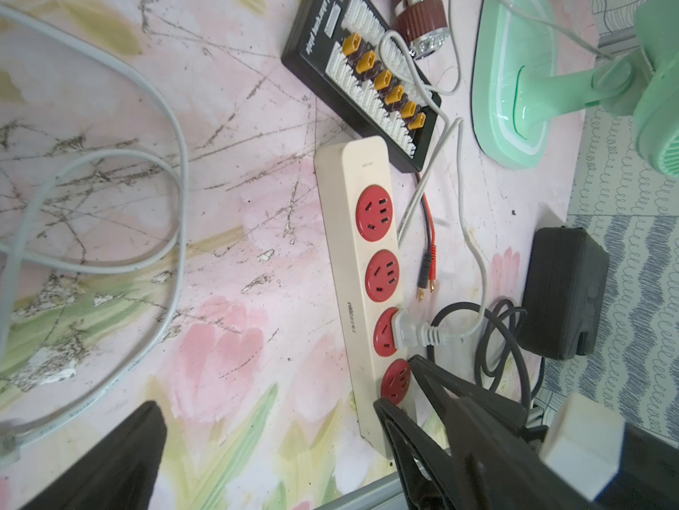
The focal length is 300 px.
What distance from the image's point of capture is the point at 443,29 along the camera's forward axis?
0.23 m

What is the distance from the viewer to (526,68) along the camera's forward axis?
0.38m

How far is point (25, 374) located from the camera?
11.7 cm

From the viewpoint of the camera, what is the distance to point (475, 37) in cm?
33.6

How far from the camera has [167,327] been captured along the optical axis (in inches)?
6.08

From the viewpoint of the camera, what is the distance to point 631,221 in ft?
2.11

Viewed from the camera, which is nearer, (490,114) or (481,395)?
(481,395)

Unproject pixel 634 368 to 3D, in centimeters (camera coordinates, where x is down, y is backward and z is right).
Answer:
(19.2, -61.3, 53.0)

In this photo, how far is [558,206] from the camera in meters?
0.61

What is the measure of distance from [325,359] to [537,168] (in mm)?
467

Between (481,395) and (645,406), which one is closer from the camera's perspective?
(481,395)

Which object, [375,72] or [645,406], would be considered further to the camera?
[645,406]

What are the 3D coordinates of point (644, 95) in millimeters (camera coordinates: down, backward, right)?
(-127, -282, 256)

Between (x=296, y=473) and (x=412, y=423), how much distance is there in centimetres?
9.9

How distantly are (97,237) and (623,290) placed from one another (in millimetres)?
829

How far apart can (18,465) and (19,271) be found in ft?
0.27

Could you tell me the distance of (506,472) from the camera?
7.6cm
